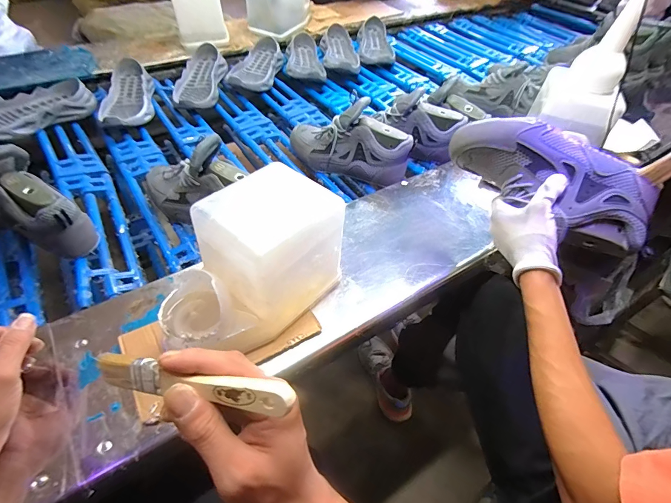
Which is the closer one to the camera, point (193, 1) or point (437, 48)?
point (193, 1)

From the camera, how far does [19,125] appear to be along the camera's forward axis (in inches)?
30.29

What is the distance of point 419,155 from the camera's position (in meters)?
0.83

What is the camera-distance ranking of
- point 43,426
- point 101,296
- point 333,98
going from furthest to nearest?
point 333,98
point 101,296
point 43,426

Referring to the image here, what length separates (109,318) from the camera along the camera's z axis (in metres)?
0.49

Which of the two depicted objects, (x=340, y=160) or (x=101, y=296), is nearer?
(x=101, y=296)

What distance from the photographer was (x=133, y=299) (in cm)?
51.6

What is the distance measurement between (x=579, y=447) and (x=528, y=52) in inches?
55.66

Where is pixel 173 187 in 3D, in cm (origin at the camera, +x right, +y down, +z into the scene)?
(-29.4, -11.6, 65.0)

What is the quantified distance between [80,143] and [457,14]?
1.49 metres

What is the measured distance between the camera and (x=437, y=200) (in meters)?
0.72

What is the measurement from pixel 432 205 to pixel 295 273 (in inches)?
14.67

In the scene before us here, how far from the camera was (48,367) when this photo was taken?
44.7 cm

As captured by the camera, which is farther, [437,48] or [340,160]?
[437,48]

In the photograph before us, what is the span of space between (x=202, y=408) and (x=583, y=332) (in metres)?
1.34

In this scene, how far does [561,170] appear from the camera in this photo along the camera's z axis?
490 millimetres

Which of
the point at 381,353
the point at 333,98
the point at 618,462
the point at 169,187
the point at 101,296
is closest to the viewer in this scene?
the point at 618,462

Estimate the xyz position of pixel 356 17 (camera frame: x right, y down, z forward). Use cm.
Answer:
(7.6, -83.7, 132.2)

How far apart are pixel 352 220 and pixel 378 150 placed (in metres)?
0.17

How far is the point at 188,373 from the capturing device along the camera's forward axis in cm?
24.6

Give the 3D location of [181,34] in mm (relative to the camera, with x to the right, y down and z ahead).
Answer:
(-442, -623, 1043)

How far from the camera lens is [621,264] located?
119.0 cm

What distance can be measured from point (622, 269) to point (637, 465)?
1093mm
